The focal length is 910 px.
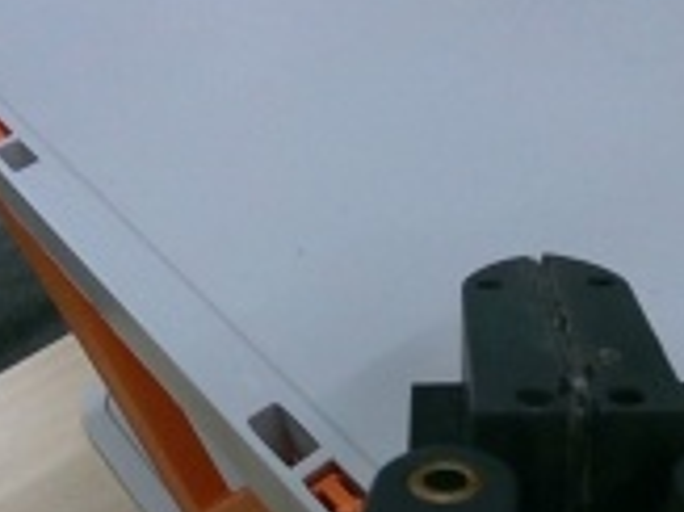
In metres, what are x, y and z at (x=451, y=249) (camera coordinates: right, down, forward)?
(0.017, -0.001, 0.135)

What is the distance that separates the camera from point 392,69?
17.6 centimetres

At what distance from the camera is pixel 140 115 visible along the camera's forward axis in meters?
0.17

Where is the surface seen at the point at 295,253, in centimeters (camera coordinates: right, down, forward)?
(-0.6, 0.0, 13.9)

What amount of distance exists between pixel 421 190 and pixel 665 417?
79mm

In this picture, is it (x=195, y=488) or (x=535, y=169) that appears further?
(x=195, y=488)

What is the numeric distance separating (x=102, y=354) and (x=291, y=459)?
0.08 metres

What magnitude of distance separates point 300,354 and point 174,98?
74mm

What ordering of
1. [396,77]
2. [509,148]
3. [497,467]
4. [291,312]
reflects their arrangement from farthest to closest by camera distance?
[396,77], [509,148], [291,312], [497,467]

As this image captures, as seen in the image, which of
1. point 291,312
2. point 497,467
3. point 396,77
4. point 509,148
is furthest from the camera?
point 396,77

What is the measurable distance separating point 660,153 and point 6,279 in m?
1.39

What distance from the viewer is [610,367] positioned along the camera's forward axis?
0.08 metres

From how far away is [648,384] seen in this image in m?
0.08

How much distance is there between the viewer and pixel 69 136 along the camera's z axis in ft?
0.57

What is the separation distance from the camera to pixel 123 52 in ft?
0.64

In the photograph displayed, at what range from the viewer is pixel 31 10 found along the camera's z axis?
215 mm

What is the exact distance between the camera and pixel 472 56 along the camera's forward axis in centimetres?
17.5

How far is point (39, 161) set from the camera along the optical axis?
0.16 m

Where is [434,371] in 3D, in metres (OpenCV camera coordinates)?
(0.012, 0.014, 0.112)

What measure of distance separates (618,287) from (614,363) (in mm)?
16

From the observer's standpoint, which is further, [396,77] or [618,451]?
[396,77]

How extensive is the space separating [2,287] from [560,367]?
4.683 ft
